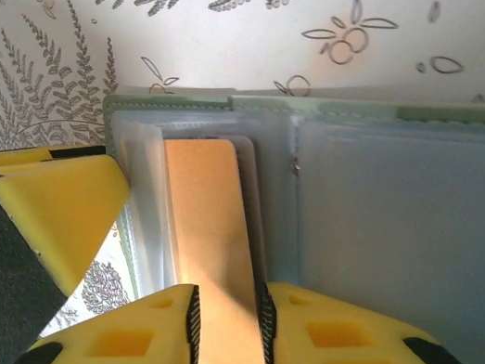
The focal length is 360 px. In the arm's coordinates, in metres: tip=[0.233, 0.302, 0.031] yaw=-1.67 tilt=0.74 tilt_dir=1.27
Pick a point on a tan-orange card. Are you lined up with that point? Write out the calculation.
Tan-orange card: at (205, 209)
Going straight down, the gripper lands at: (248, 285)
Offset right in the image ≈ -0.013 m
Offset up in the image ≈ 0.020 m
Image right, in the arm's axes = (cos(yaw), sin(yaw)) = (cos(-1.67), sin(-1.67)) = (-0.099, -0.995)
Image up, in the arm's axes = (-sin(yaw), cos(yaw)) = (0.995, -0.099)
Move = offset right · image right + offset up · image up = -0.013 · (-0.099, -0.995) + 0.020 · (0.995, -0.099) = (0.021, 0.011) m
New position = tip + move = (0.233, 0.302) + (0.021, 0.011) = (0.254, 0.313) m
Distance to move = √(0.021² + 0.011²) = 0.024 m
Lined up (within 0.02 m)? 0.024 ≥ 0.02, so no
